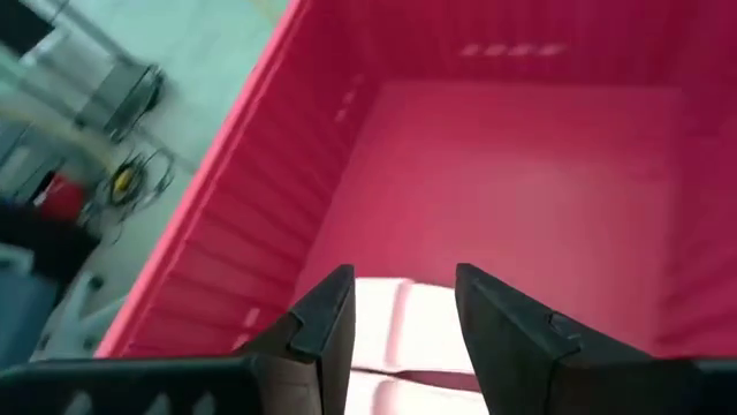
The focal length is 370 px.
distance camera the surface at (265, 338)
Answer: approximately 64 mm
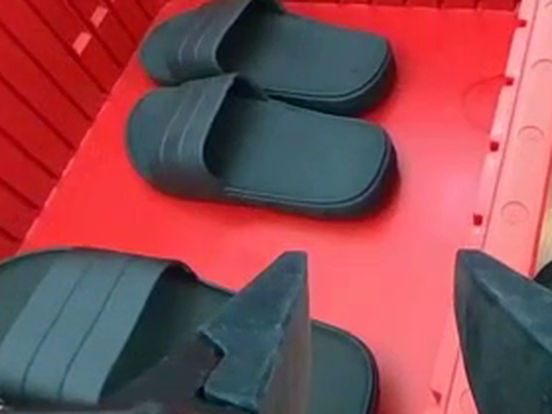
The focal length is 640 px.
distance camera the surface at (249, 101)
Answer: approximately 500 mm
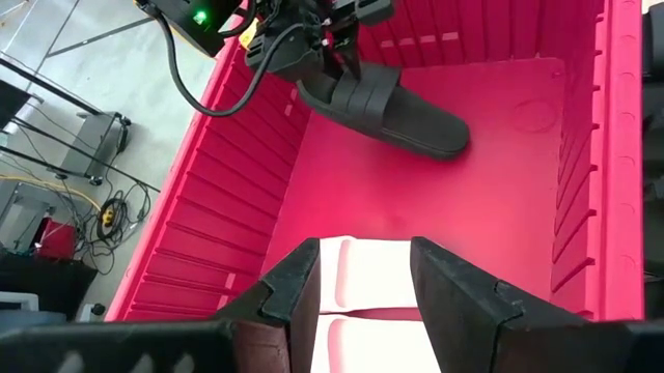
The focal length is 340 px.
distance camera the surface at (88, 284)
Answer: approximately 2107 mm
